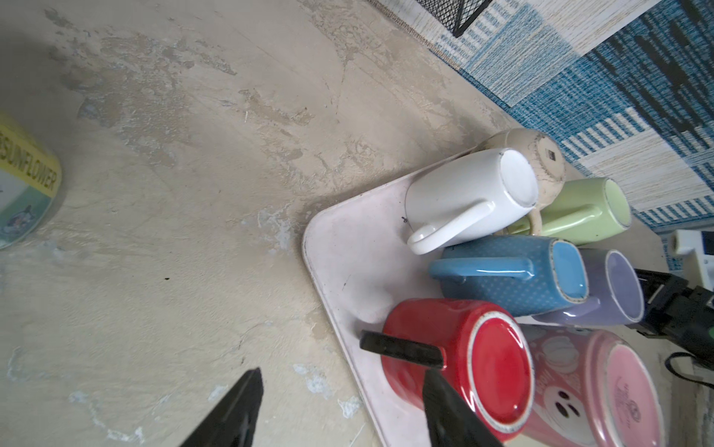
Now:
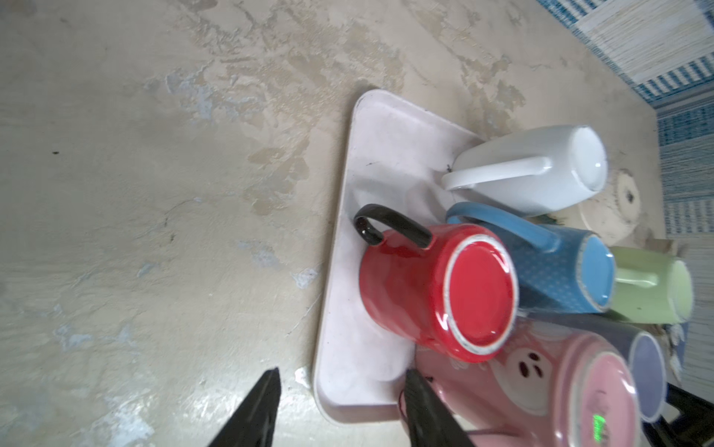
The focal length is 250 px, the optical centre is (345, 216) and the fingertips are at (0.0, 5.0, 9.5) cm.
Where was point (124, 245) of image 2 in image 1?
[203, 367]
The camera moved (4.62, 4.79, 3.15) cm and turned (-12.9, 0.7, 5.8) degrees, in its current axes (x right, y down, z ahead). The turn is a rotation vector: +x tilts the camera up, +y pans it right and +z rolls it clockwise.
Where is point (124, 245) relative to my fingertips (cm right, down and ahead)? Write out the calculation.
In image 1: (203, 367)
Lens distortion: small
Corrected for the turn = (203, 367) rotated by (12.9, -0.7, -5.8) degrees = (226, 311)
Shift in x = 226 − 124 = 102 px
Pixels from centre = 226 − 345 = -119 px
Depth = (focal length × move right − pixels from centre × move ahead) / shift = (250 × 4.62 − (-119) × 3.15) / 102 = (1155 − (-374.85)) / 102 = 1529.85 / 102 = 15.0 cm
Right of the camera ≈ -13.3 cm
Down from the camera ≈ 1.6 cm
From the fingertips = (right, down, depth) − fingertips = (-13.3, 1.6, 15.0) − (0.0, 5.0, 9.5) = (-13.3, -3.4, 5.5) cm
If I closed now, would that point be between the fingertips? no
